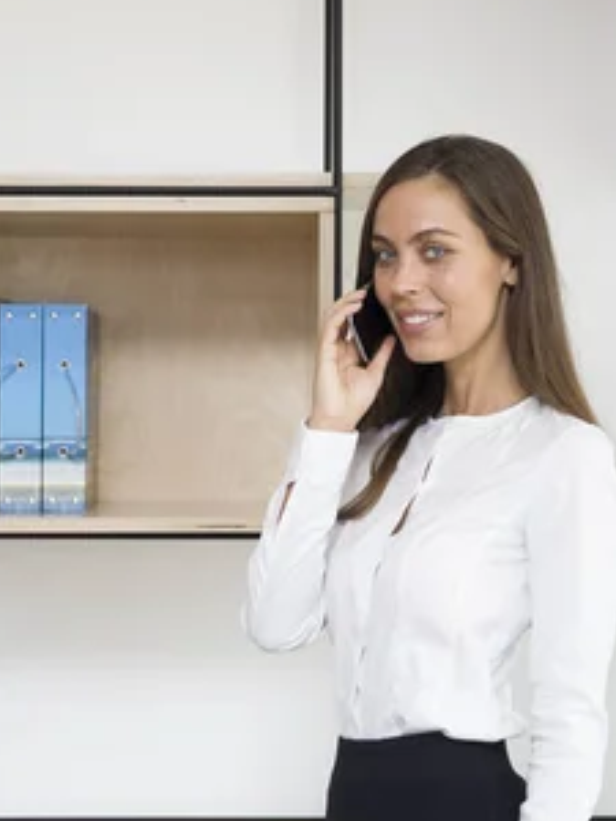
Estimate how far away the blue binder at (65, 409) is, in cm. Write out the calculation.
Edge pixels: (67, 303), (67, 515)
Physical size ≈ 27.5 cm
Apparent size = 515 - 303 = 212 px
Focal length ≈ 1680 px
Distance from the camera = focal length · physical size / apparent size = 1680 · 27.5 / 212 = 217.9 cm
